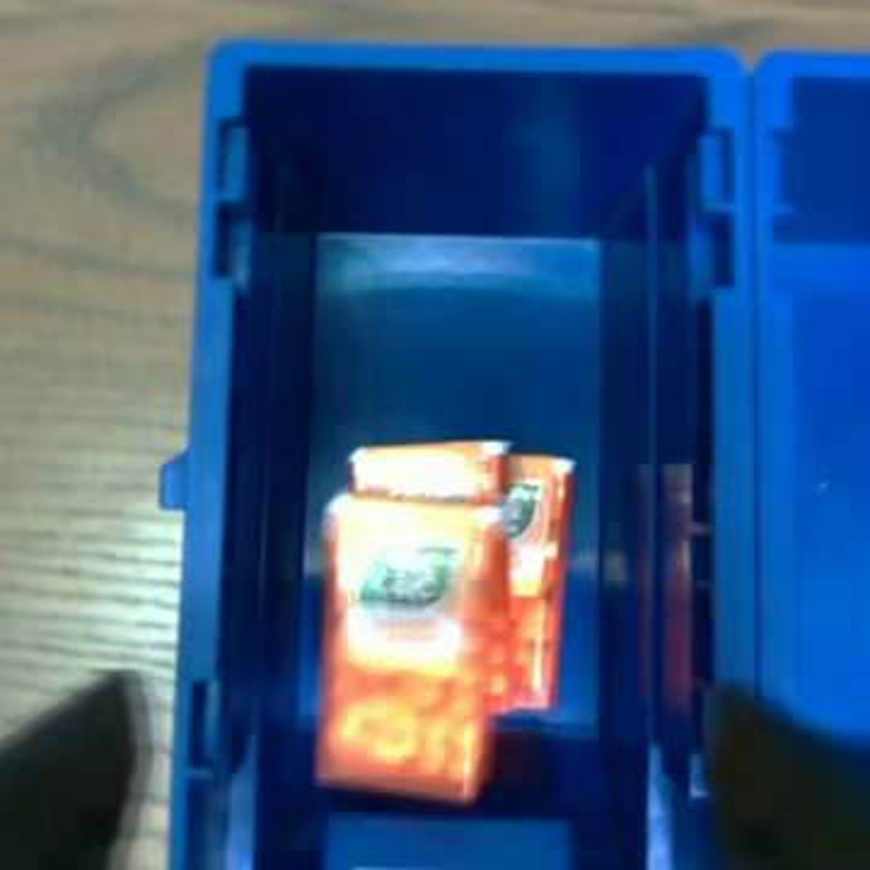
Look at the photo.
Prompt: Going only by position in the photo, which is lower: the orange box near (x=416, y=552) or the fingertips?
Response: The fingertips are lower in the photo.

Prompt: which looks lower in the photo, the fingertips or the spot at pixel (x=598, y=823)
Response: In the photo, the spot at pixel (x=598, y=823) appears lower than the fingertips.

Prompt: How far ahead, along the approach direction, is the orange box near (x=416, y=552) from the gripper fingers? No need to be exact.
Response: Around 8 cm forward.

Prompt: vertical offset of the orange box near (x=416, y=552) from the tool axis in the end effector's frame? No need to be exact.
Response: The gripper should go 3 cm down.

